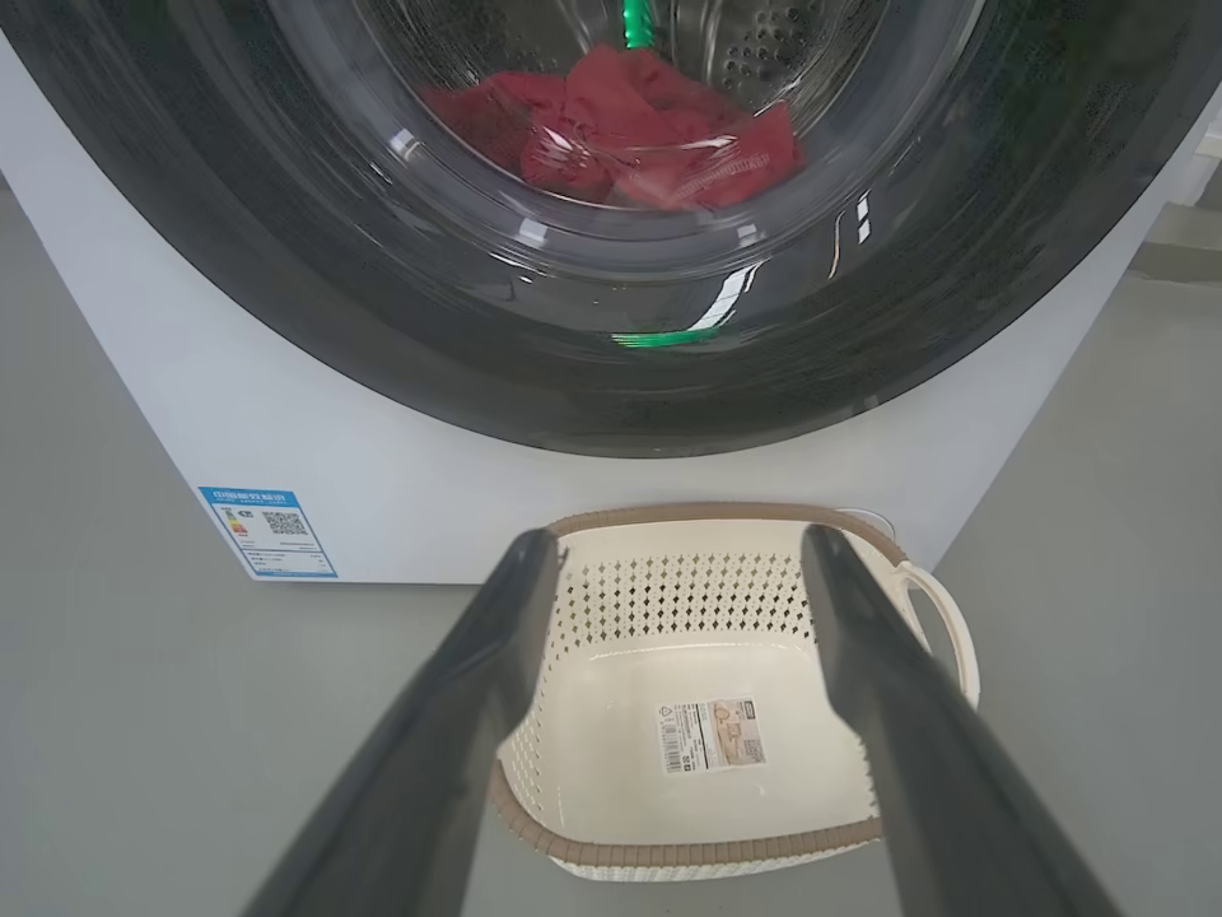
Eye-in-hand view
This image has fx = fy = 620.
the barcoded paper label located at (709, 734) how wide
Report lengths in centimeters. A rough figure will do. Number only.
5
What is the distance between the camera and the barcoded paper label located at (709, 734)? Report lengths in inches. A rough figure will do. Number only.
20
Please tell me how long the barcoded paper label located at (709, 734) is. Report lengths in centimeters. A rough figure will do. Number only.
8
